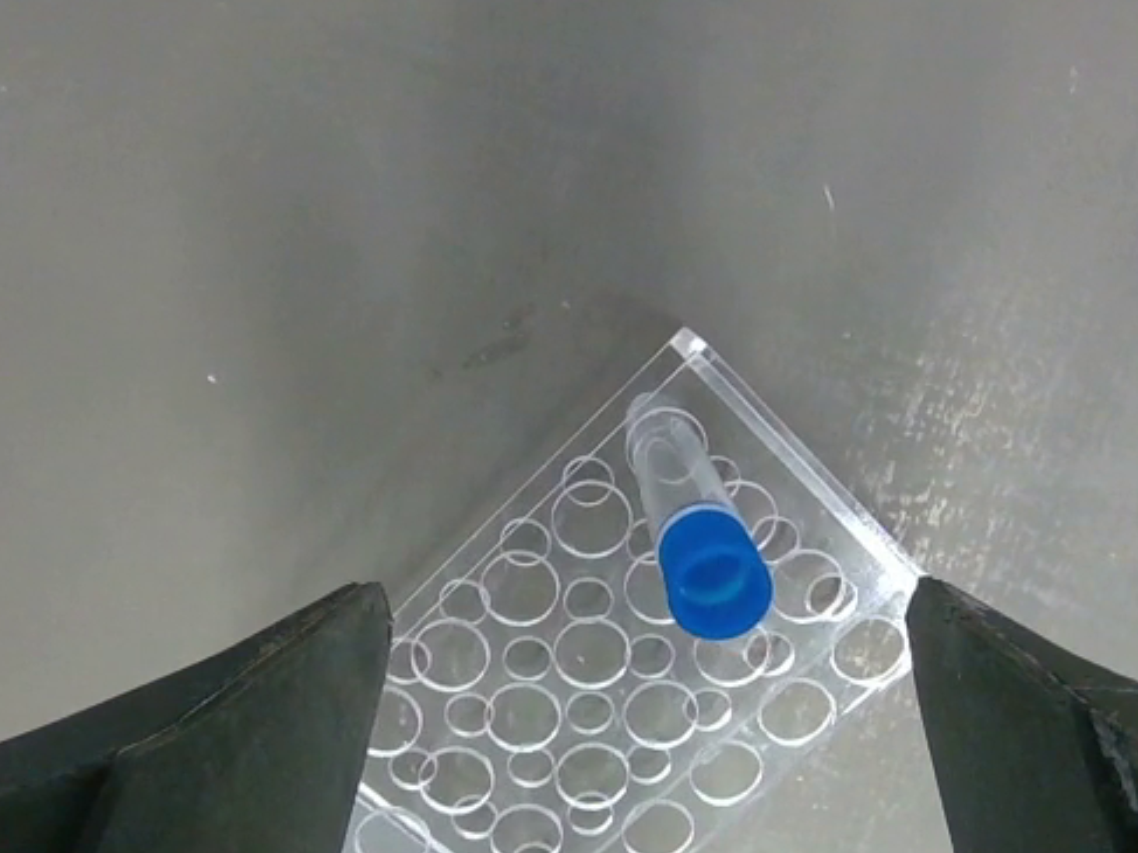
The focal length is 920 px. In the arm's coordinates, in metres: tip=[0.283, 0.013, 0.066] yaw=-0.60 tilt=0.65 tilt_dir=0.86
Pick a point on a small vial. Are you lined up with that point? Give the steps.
Small vial: at (716, 580)
Going straight down, the gripper lands at: (625, 525)
Offset right in the picture: about 0.005 m
Offset up in the picture: about 0.017 m (as if seen from straight overhead; perspective puts the point's pixel below the landing spot)
Picture right, in the arm's axes = (cos(yaw), sin(yaw)) = (cos(-0.60), sin(-0.60)) = (0.825, -0.565)
Picture up, in the arm's axes = (-sin(yaw), cos(yaw)) = (0.565, 0.825)
Move = offset right * picture right + offset up * picture up = 0.005 * (0.825, -0.565) + 0.017 * (0.565, 0.825) = (0.014, 0.011) m
Goal = tip + move = (0.283, 0.013) + (0.014, 0.011) = (0.297, 0.024) m
Length of the move = sqrt(0.014^2 + 0.011^2) = 0.018 m
Lined up (within 0.02 m)? 0.018 < 0.02, so yes
